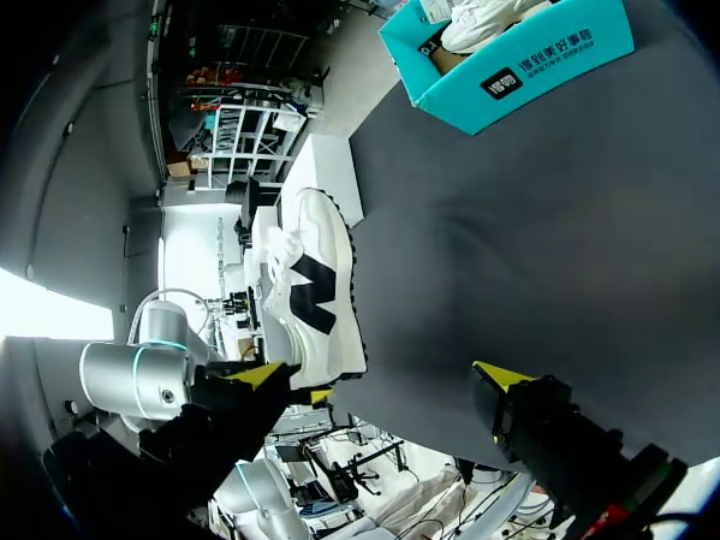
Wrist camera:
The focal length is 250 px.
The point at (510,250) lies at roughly 0.36 metres from the camera.
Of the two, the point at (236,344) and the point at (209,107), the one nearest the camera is the point at (209,107).
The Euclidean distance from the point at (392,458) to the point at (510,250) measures 2.51 metres.
